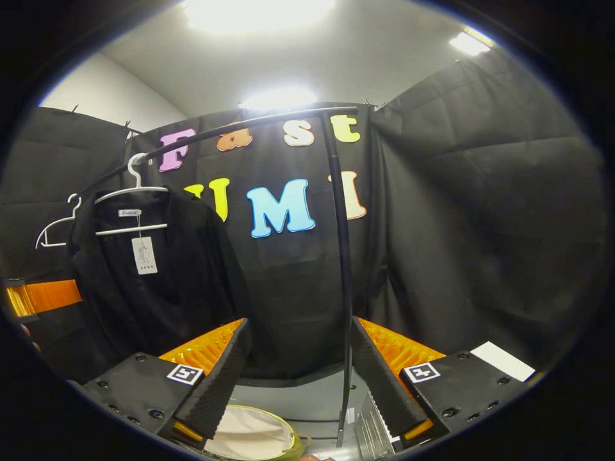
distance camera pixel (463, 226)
62.0 cm
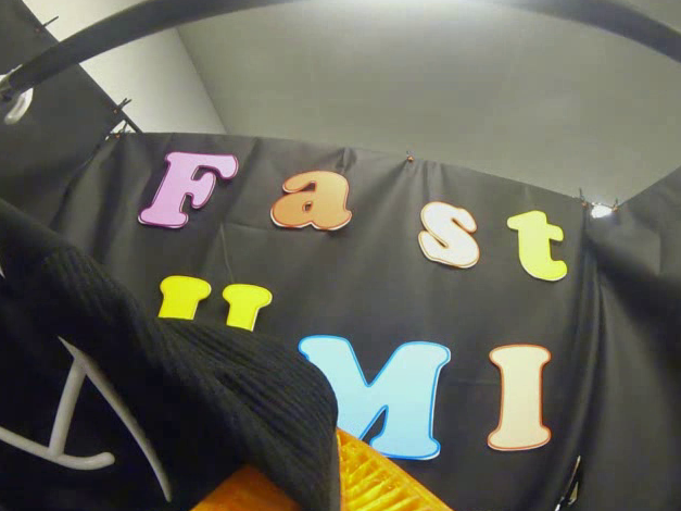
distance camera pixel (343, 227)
92.4 cm
